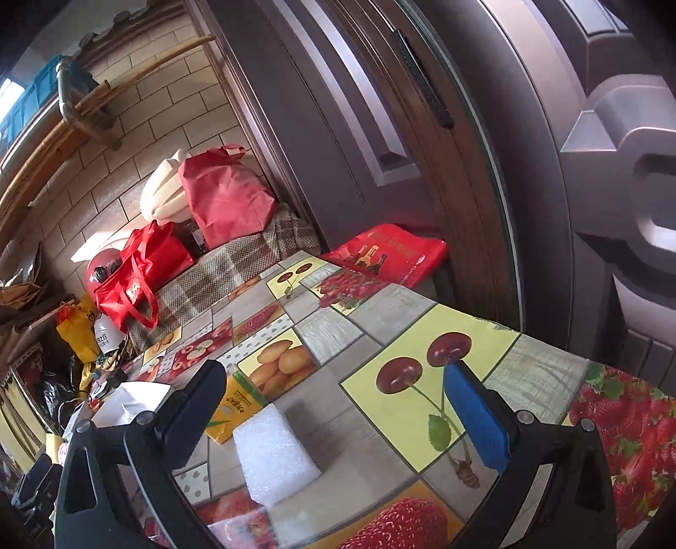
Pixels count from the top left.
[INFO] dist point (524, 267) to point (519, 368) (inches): 8.3
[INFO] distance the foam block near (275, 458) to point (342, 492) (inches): 2.2
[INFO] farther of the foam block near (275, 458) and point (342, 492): foam block near (275, 458)
